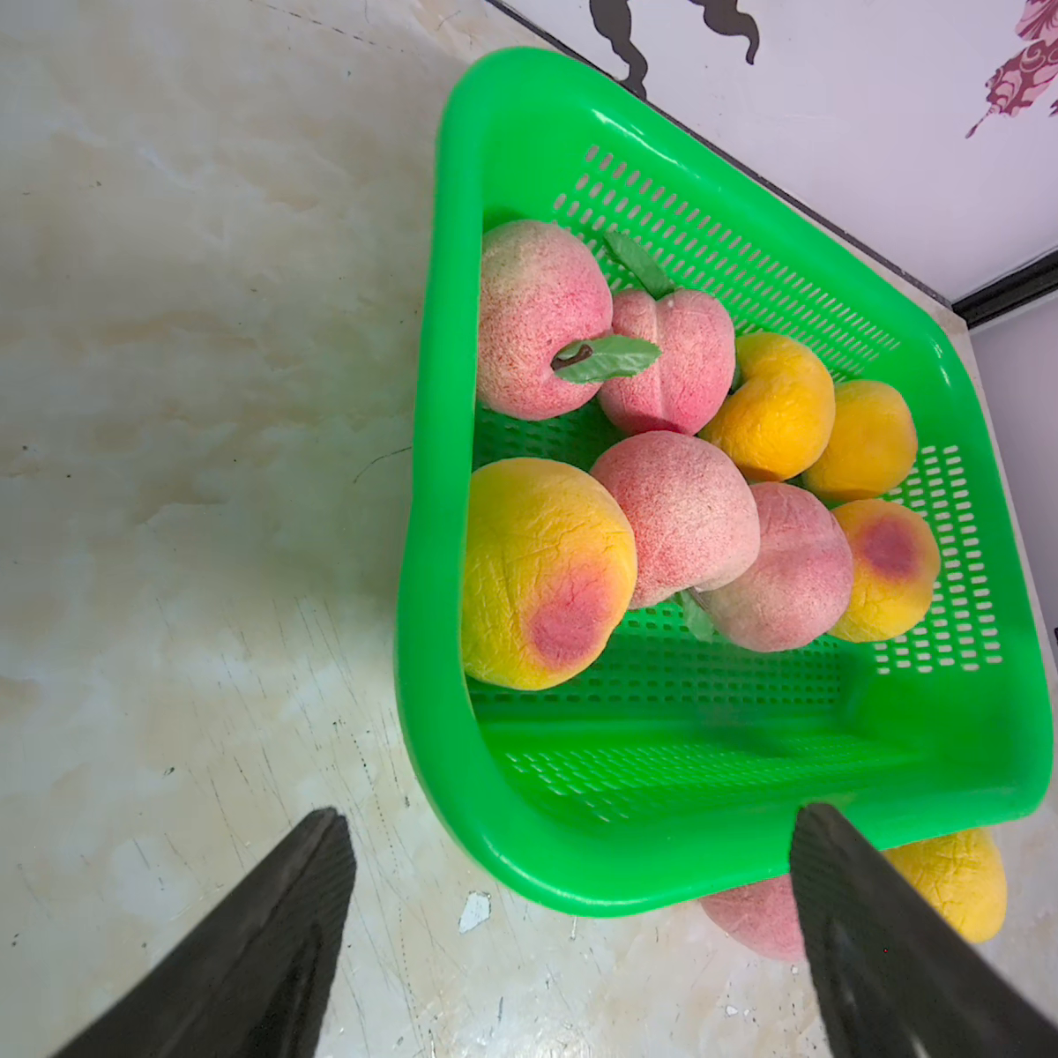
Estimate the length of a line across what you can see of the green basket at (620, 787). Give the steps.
True span ≈ 26.8 cm
Edge pixels: (578, 62), (765, 877)
Span in pixels = √((765 − 578)² + (877 − 62)²) = 836 px
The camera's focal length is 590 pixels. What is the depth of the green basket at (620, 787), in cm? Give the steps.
Distance = focal length × true span / span in pixels = 590 × 26.8 / 836 = 18.9 cm
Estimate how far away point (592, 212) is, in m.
0.260
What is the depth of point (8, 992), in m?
0.148
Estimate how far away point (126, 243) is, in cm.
20.5
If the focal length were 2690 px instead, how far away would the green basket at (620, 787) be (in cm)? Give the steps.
Distance = focal length × true span / span in pixels = 2690 × 26.8 / 836 = 86.2 cm
